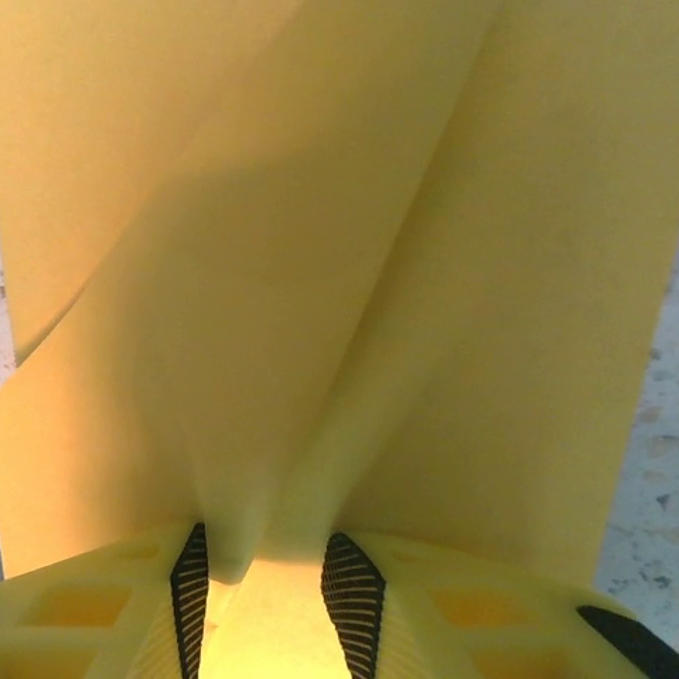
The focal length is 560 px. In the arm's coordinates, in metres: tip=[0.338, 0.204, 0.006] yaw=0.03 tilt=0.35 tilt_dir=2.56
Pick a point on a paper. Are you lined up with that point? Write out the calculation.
Paper: pixel (310, 283)
Going straight down, the gripper lands at: (278, 548)
Offset right in the image ≈ 0.005 m
Offset up in the image ≈ 0.046 m
Image right, in the arm's axes = (cos(yaw), sin(yaw)) = (cos(0.03), sin(0.03)) = (1.000, 0.030)
Image up, in the arm's axes = (-sin(yaw), cos(yaw)) = (-0.030, 1.000)
Move = offset right · image right + offset up · image up = 0.005 · (1.000, 0.030) + 0.046 · (-0.030, 1.000) = (0.004, 0.046) m
Goal = tip + move = (0.338, 0.204) + (0.004, 0.046) = (0.342, 0.250) m
Length of the move = √(0.004² + 0.046²) = 0.046 m
Lined up (within 0.02 m)? 0.046 ≥ 0.02, so no
